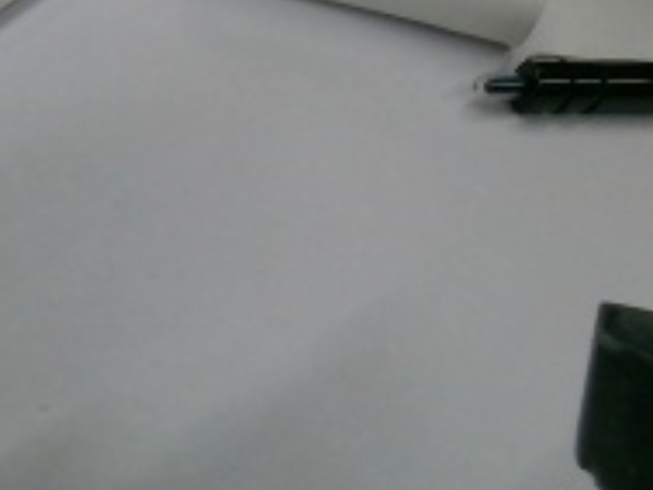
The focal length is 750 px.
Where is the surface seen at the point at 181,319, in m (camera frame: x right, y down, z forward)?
(-0.027, 0.014, 0.139)

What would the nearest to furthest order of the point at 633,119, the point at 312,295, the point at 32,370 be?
the point at 32,370
the point at 312,295
the point at 633,119

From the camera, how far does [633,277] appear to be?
0.173 metres

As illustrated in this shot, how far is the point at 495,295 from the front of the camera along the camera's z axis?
16.1 cm

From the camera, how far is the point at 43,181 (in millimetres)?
149

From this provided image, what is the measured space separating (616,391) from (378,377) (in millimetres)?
58

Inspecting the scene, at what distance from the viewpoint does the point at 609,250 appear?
0.176 meters

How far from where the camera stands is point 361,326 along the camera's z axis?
14.8cm

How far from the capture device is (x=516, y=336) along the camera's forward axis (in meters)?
0.156

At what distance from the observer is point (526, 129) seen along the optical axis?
19.3 centimetres

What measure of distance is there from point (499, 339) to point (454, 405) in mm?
19

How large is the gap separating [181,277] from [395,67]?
0.275 ft

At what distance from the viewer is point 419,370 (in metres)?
0.146

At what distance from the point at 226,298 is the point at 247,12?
85mm

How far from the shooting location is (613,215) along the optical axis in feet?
0.599

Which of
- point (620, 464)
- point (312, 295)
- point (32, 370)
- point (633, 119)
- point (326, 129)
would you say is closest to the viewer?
point (620, 464)

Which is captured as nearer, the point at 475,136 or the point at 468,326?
the point at 468,326

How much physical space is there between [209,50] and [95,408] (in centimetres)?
9.7

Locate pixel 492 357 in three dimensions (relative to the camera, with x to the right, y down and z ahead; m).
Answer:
(0.031, 0.022, 0.152)

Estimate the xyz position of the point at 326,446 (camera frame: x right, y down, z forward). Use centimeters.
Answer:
(0.0, 3.5, 13.2)

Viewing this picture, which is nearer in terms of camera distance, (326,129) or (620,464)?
(620,464)

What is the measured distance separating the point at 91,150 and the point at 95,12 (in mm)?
45

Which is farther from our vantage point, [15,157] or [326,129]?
[326,129]
